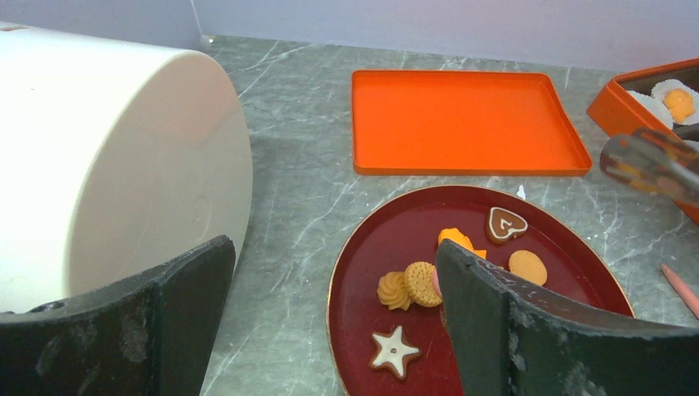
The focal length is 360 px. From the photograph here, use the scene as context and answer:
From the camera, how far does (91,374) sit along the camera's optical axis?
0.220ft

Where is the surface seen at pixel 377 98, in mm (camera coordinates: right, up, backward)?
(46, 157, -551)

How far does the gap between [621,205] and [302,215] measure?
0.405 m

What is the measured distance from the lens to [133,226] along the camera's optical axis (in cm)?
19.5

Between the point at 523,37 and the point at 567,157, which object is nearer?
the point at 567,157

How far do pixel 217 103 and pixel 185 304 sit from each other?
20.8 centimetres

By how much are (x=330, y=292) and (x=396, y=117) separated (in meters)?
0.291

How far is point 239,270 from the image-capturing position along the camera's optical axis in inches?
15.35

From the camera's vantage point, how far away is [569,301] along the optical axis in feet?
0.277

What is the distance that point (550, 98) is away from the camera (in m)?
0.558

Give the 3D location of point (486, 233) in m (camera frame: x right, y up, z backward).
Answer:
(0.163, -0.039, -0.418)

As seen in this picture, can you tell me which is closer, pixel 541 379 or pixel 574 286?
pixel 541 379

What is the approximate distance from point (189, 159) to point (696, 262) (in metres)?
0.546

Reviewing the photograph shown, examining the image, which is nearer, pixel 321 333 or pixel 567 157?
pixel 321 333

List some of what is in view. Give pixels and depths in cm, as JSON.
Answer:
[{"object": "star", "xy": [395, 351], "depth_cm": 33.3}, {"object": "heart", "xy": [505, 223], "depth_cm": 41.5}]

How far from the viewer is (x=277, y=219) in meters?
0.427

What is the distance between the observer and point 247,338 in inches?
13.80

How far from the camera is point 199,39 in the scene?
0.638 m
